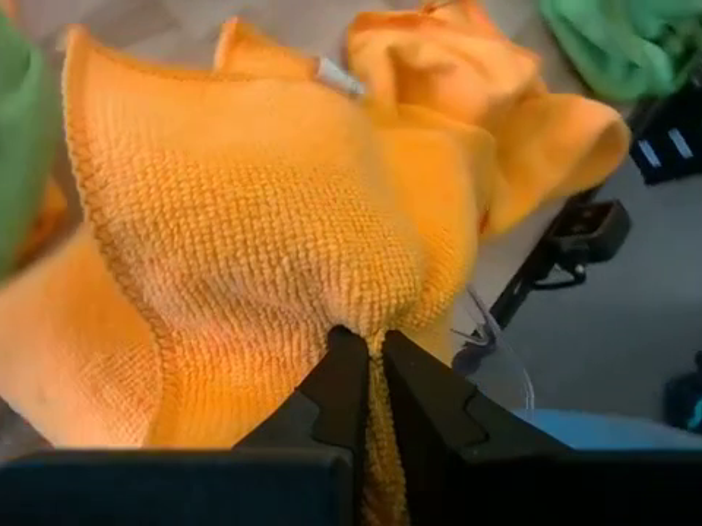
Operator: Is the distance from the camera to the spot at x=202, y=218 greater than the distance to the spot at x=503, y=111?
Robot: No.
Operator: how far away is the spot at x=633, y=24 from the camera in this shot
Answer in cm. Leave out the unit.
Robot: 42.9
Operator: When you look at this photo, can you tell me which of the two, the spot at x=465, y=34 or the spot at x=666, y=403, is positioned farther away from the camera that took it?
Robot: spot at x=666, y=403
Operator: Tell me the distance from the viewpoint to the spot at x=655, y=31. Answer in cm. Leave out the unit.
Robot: 43.8
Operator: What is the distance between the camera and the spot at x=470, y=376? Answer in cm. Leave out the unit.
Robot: 37.1
